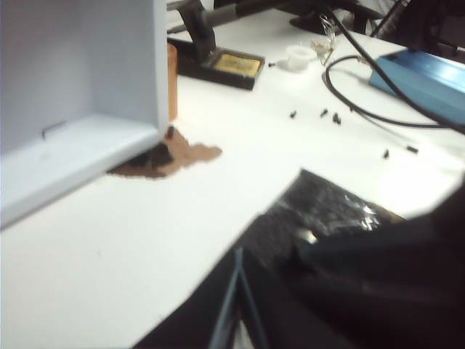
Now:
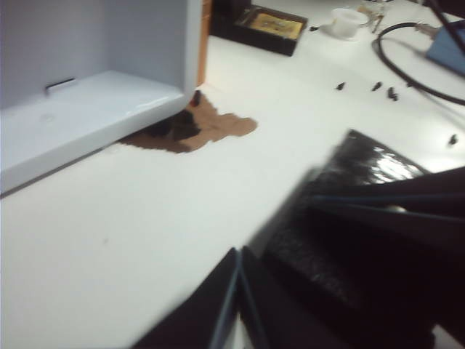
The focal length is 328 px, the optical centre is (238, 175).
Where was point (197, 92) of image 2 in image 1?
[171, 126]
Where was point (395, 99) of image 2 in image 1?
[339, 122]
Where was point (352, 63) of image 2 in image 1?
[303, 93]
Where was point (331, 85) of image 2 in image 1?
[285, 114]
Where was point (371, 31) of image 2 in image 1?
[322, 64]
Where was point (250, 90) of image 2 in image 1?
[216, 122]
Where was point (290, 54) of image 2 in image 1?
[251, 89]
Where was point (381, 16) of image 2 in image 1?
[332, 49]
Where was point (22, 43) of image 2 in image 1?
[22, 98]
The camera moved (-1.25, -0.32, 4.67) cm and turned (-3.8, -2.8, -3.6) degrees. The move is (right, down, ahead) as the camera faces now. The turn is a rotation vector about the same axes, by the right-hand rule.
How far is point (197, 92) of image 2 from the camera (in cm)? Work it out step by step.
In image 1: (171, 126)
Lens distortion: small
Without the rotation = (171, 126) rotated by (3.8, 2.8, 3.6) degrees = (191, 100)
Shift in y = 100 - 92 = 8 px, too small to triangulate
Estimated depth ~ 27.3 cm
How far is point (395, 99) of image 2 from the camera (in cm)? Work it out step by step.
In image 1: (339, 122)
Lens distortion: small
Without the rotation = (339, 122) rotated by (3.8, 2.8, 3.6) degrees = (362, 106)
Shift in x = 362 - 395 = -33 px
Pixels from centre = 362 - 238 = 124 px
Depth = (focal length * move right - pixels from centre * move ahead) / shift = (328 * (-1.25) - 124 * 4.67) / (-33) = (-410 - 579.08) / (-33) = -989.08 / (-33) = 30.0 cm
